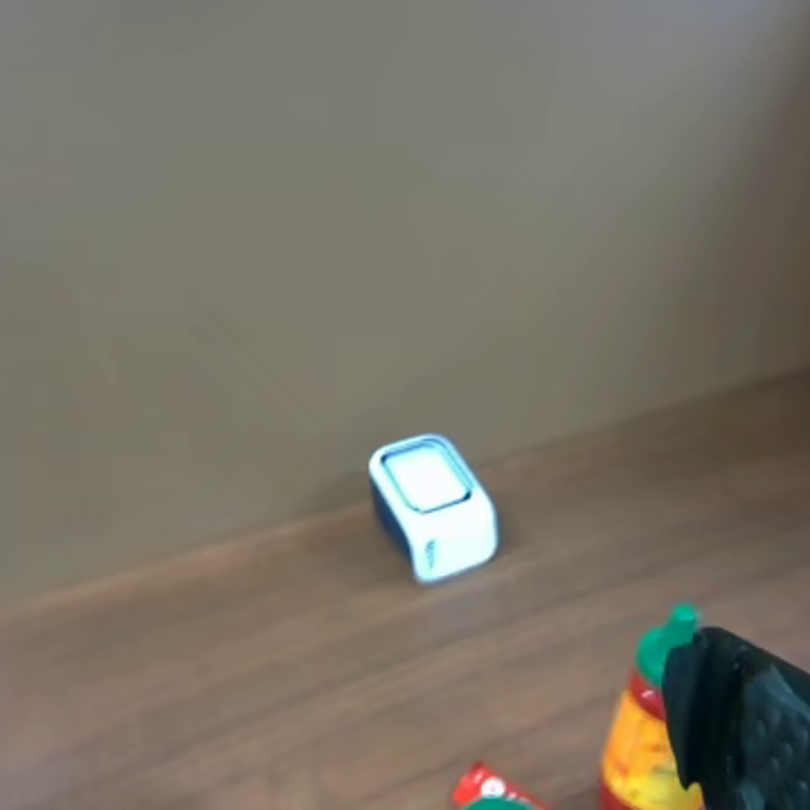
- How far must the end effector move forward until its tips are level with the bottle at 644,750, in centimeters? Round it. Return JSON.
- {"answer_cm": 22}
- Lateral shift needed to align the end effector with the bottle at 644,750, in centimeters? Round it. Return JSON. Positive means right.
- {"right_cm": 18}
